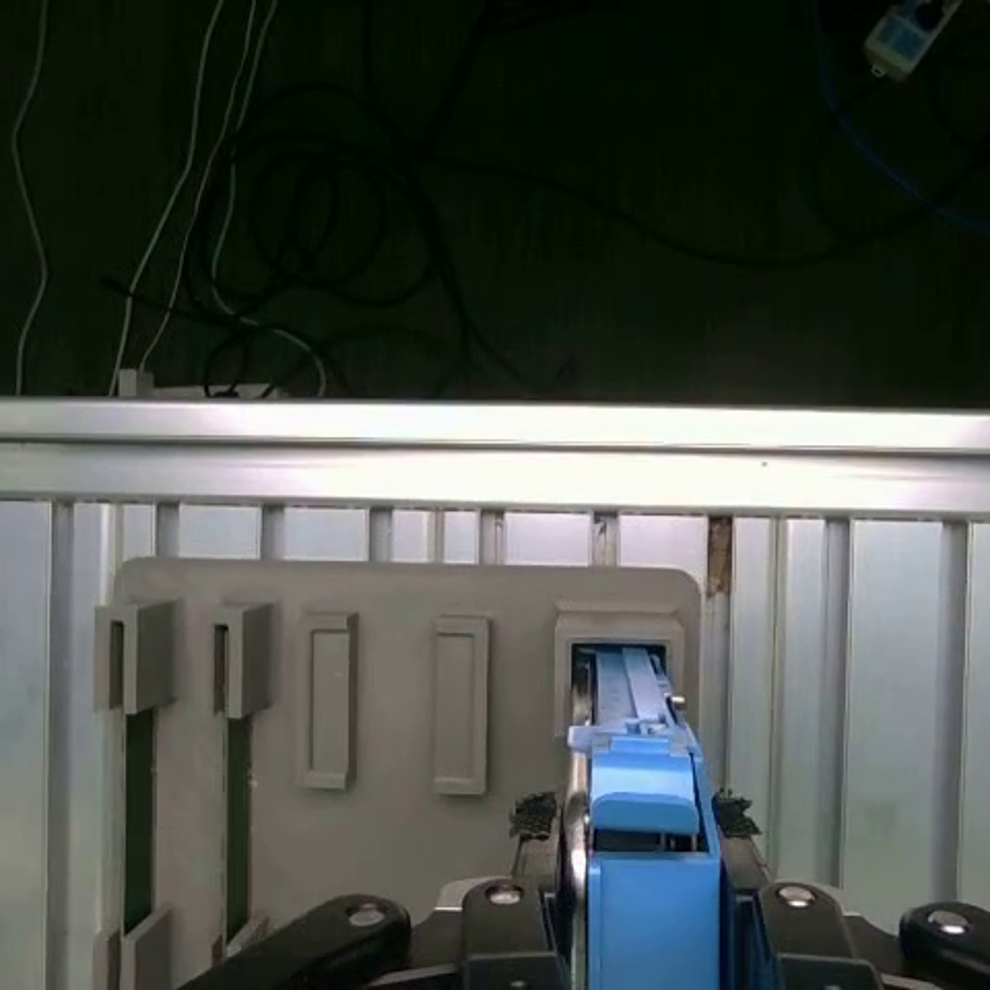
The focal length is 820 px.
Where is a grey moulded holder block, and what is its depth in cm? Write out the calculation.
Position in the image: (328, 634)
Edges: (325, 613), (325, 788)
Size in the image = 788 - 613 = 175 px
Real size ~ 5.9 cm
Depth = focal length * real size / size in the image = 820 * 5.9 / 175 = 27.6 cm
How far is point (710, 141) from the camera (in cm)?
110.0
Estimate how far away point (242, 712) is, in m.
0.264
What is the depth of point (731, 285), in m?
1.100
